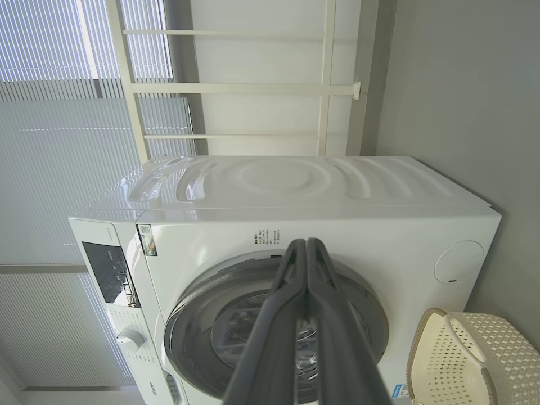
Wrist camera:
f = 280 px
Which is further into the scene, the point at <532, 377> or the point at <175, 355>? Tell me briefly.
The point at <175, 355> is deeper.
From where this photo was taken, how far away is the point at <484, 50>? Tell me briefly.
Maybe 498 millimeters.
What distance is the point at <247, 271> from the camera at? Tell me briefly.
Maybe 478 millimeters.
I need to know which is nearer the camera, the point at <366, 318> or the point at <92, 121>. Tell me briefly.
The nearer one is the point at <366, 318>.
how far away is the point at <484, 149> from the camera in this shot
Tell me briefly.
I'd estimate 516 millimeters.
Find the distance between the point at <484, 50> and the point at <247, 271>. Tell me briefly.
Best guess: 637 millimeters.
